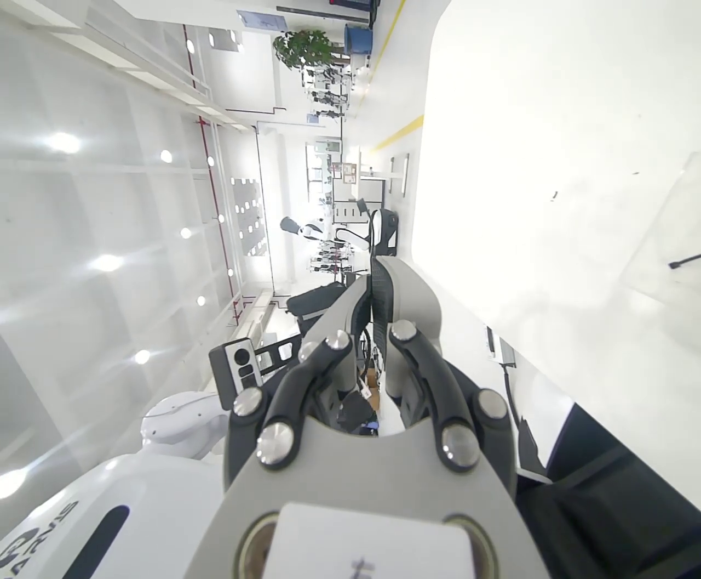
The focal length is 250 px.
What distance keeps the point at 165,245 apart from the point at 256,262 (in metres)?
2.567

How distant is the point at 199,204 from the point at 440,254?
6919 mm

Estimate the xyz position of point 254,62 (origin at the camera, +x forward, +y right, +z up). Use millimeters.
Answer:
(5724, -2732, 4885)

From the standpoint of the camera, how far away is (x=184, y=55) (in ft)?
16.570

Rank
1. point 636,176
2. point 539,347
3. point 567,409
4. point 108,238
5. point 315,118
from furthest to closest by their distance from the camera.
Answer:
point 315,118
point 108,238
point 567,409
point 539,347
point 636,176

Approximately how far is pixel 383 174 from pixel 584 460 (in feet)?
9.446

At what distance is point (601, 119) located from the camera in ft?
0.764

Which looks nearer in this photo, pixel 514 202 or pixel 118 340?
pixel 514 202

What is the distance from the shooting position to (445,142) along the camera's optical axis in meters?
0.542

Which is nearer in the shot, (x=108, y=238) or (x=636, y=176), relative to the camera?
(x=636, y=176)

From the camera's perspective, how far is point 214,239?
20.920 ft

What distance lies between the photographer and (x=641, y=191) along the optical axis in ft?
0.668

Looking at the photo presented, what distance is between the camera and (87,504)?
0.290 metres

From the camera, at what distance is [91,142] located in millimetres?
3627

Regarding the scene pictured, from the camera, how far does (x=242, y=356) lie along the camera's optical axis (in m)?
0.264

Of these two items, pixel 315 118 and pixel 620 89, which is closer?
pixel 620 89

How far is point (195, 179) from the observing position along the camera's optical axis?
5796 mm

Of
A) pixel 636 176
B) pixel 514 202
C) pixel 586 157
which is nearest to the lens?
pixel 636 176

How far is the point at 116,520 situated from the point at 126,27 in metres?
6.381

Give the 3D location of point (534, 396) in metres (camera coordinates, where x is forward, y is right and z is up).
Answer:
(0.709, 0.475, -0.364)

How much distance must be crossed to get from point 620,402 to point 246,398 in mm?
312

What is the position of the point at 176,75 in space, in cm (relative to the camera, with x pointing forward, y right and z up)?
(485.8, -387.9, 388.6)

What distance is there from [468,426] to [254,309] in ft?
25.649
